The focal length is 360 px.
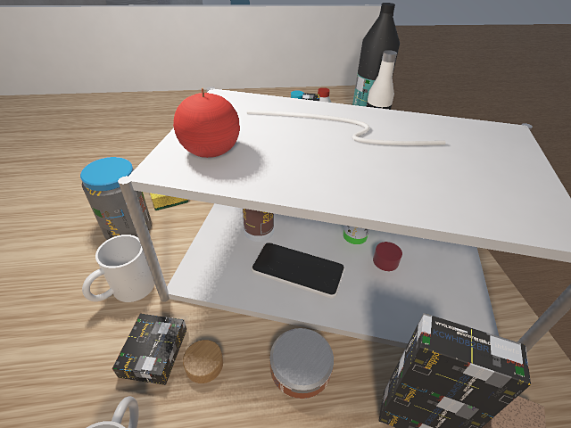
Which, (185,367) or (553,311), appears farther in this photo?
(185,367)

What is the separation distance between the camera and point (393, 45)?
825 mm

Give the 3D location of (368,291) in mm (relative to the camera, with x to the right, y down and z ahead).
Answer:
(135, 125, 578)

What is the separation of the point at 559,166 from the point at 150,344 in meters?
2.704

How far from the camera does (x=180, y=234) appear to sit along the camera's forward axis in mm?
682

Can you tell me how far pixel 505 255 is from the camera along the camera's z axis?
5.591ft

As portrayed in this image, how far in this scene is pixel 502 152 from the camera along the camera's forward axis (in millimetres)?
484

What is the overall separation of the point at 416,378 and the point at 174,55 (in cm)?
109.6

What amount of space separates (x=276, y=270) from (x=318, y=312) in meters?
0.100

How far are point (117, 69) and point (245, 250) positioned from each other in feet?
2.707

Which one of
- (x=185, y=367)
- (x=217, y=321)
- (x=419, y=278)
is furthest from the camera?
(x=419, y=278)

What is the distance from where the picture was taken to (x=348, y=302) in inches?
22.06

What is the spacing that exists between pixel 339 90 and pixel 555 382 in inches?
38.70

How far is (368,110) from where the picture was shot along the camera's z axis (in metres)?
0.570

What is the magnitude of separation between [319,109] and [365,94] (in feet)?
1.280

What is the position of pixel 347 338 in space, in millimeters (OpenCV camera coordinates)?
(92, 185, 530)

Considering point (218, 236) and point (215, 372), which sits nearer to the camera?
point (215, 372)

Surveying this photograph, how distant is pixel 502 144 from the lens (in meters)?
0.502

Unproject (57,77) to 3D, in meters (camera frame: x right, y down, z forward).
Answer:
(-0.700, -0.421, 1.095)

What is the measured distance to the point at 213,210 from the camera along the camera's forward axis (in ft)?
2.340

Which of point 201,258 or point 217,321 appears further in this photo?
point 201,258

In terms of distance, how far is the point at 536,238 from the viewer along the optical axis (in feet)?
1.188

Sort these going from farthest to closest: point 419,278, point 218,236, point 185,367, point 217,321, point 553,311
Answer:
point 218,236
point 419,278
point 217,321
point 185,367
point 553,311
